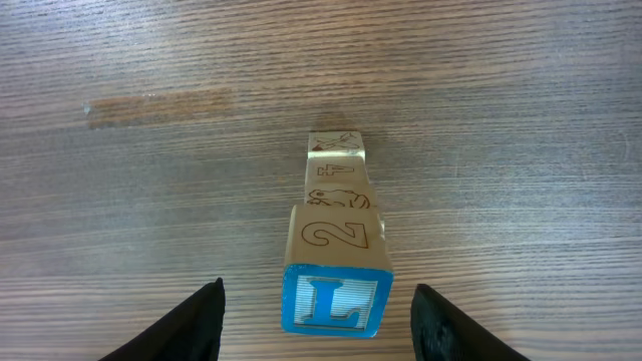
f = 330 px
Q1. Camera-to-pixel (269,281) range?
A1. around 25.9 cm

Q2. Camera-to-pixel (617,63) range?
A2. around 17.7 cm

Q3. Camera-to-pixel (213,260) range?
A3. around 24.9 cm

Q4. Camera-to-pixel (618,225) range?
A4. around 23.0 cm

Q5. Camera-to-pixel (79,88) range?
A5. around 18.6 cm

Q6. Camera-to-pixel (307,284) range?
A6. around 9.3 cm

